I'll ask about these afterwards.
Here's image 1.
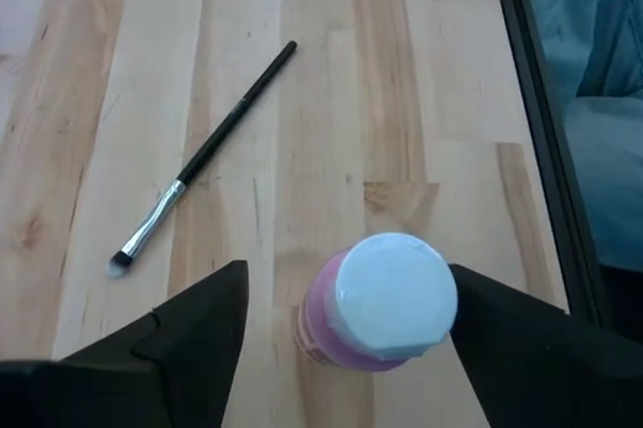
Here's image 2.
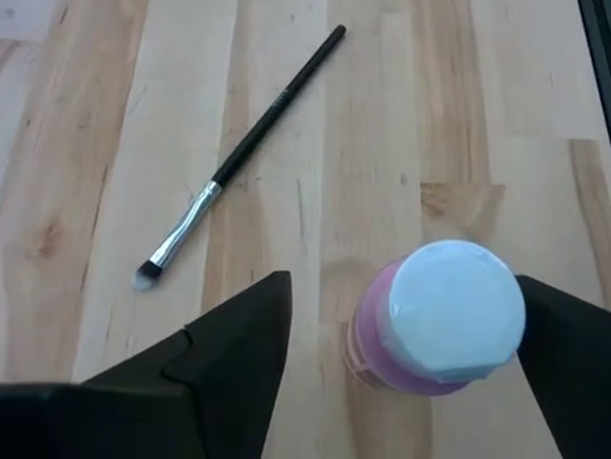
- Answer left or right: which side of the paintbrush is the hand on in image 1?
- Right
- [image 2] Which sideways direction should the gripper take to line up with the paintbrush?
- Left
